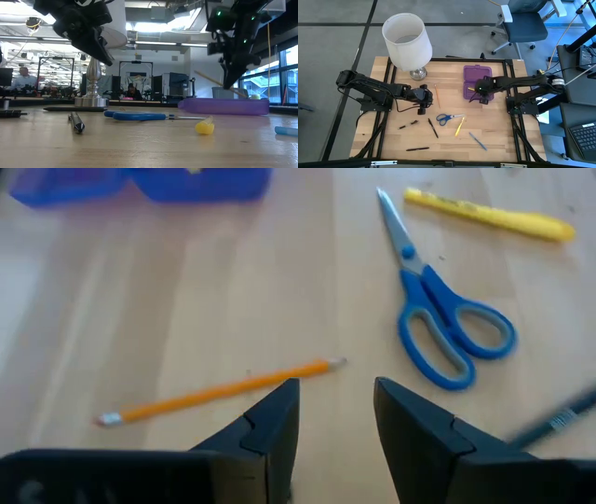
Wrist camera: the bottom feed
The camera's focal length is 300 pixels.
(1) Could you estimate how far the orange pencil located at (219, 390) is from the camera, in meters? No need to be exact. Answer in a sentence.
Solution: The depth is 0.22 meters.
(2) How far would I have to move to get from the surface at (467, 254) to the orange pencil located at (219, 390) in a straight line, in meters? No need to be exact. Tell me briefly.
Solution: Around 0.23 meters.
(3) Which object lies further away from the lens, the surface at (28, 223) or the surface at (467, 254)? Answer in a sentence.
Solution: The surface at (28, 223) is more distant.
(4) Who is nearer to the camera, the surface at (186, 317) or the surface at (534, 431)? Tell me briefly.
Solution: The surface at (534, 431).
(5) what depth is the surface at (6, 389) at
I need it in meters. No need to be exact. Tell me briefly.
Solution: About 0.24 meters.
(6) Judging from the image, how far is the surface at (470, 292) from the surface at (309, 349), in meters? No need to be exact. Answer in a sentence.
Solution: That's roughly 0.14 meters.
